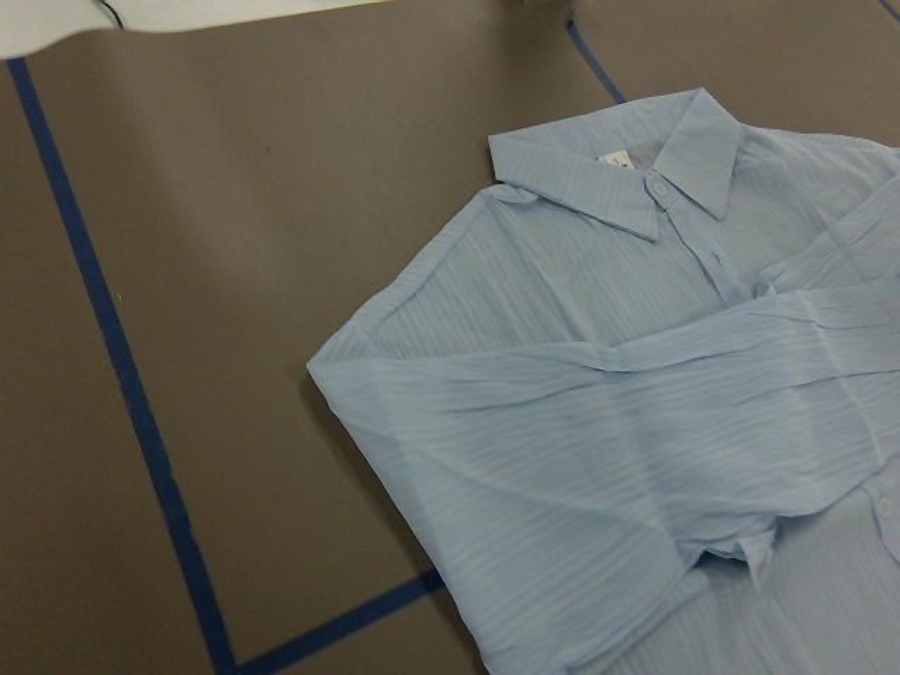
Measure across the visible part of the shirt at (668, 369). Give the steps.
True size ≈ 31.3 cm
Edges: (523, 130), (771, 540)
Size in the image = sqrt((771 - 523)^2 + (540 - 130)^2) = 479 px
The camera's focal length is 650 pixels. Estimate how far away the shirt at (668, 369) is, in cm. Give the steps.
Distance from the camera = focal length * true size / size in the image = 650 * 31.3 / 479 = 42.5 cm
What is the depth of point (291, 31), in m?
0.469
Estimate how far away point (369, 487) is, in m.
0.336
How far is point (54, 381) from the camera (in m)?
0.323
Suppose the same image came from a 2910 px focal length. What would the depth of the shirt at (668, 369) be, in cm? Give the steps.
Distance from the camera = focal length * true size / size in the image = 2910 * 31.3 / 479 = 190.2 cm
